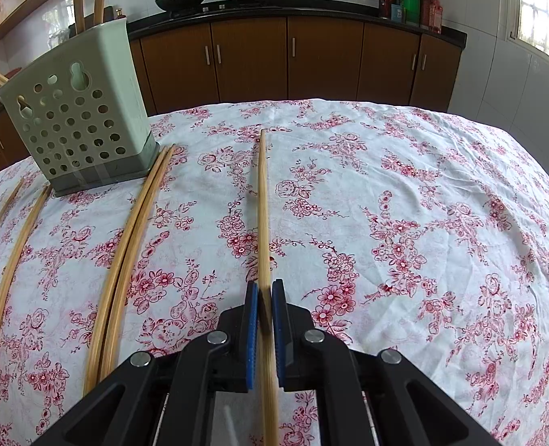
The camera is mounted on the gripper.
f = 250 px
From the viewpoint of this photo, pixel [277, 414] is 8.5 cm away.
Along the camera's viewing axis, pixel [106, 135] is 15.9 cm out.
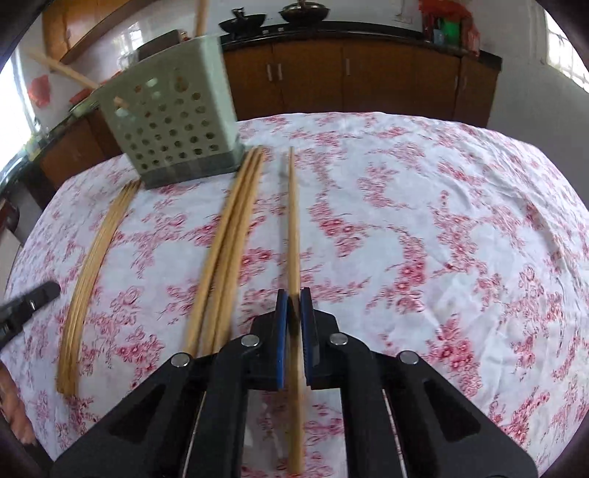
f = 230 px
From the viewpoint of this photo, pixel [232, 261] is 14.3 cm away.
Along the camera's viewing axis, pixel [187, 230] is 17.2 cm out.
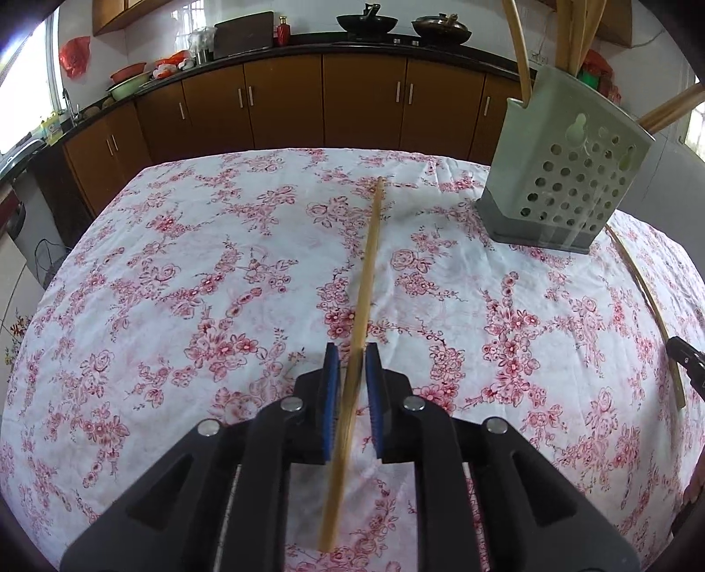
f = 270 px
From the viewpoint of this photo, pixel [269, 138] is 117.6 cm away.
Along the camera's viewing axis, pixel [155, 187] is 23.9 cm out.
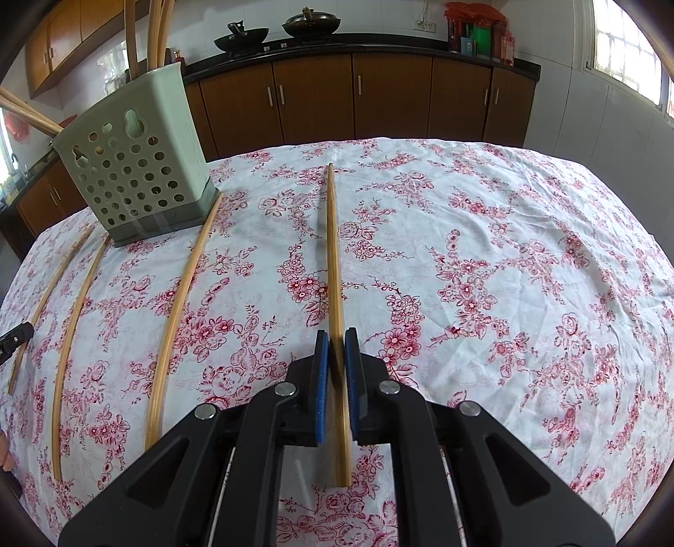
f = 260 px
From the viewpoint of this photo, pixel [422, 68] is 92.3 cm away.
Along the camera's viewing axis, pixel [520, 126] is 112.3 cm out.
